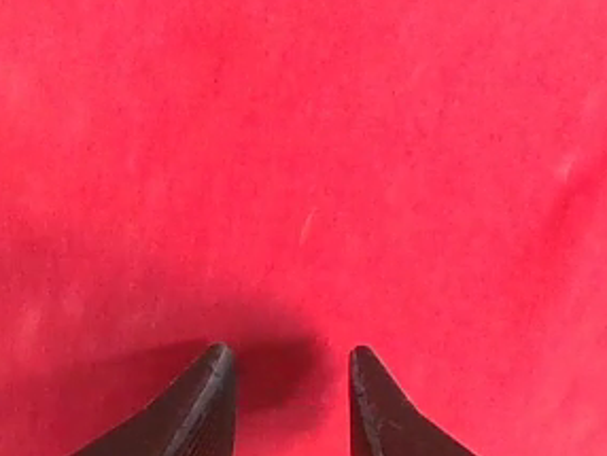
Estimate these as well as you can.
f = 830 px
How far back from the lens is point (9, 247)? (Unit: mm) Digits only.
135
Depth estimate for point (183, 172), please. (Unit: mm) Digits only.
141
Let me know the depth of point (79, 293). (Unit: mm) Digits only.
141
Find how much deeper point (408, 259) is than point (198, 66) in this image. (Unit: mm) Digits only.
24
Is point (349, 45) more remote from the camera than point (571, 431)?
Nope.
how far is it point (349, 45) to point (198, 66)
(Unit: mm) Digits only.
27
Estimate, in the real 3D scene, the distance from point (79, 293) to point (183, 172). (Unit: mm) Digits only.
27
